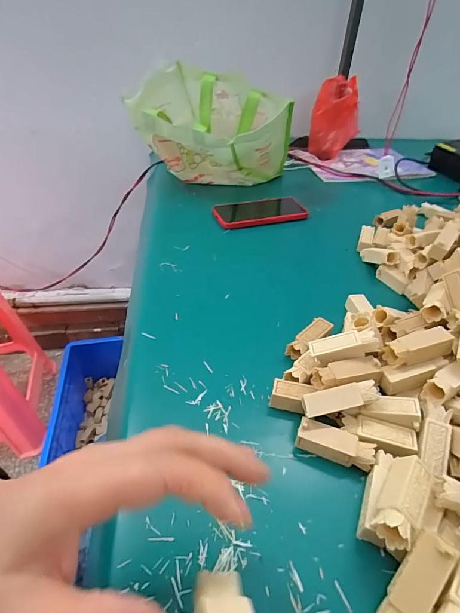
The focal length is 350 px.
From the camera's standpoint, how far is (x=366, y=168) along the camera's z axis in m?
0.860

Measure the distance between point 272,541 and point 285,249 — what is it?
1.378ft

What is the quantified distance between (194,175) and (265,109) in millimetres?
190

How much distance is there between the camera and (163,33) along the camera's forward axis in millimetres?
515

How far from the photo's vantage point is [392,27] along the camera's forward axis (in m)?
0.856

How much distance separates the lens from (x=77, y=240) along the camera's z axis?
1.176 metres

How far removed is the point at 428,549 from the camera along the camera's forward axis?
204 mm

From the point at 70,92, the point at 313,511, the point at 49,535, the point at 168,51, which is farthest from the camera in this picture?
the point at 70,92

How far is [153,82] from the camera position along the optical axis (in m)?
0.652

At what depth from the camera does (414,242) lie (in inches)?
18.81

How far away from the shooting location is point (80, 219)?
113.4 cm

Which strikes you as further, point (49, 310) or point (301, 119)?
point (49, 310)

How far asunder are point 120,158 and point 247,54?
1.427 ft

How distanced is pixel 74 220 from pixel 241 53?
2.412ft

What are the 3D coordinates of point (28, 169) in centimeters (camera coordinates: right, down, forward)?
(-58.9, -39.9, 100.8)

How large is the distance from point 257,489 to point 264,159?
638 mm

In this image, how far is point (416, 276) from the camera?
1.496ft

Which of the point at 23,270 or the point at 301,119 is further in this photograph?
the point at 23,270

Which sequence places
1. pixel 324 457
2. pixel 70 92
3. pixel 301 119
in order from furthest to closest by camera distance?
pixel 301 119 > pixel 70 92 > pixel 324 457

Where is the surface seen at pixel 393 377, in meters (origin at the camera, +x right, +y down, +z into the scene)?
(0.147, 0.064, 0.311)

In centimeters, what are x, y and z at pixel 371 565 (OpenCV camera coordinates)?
(9.7, 17.6, 23.5)

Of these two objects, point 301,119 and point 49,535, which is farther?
point 301,119

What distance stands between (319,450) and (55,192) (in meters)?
1.100
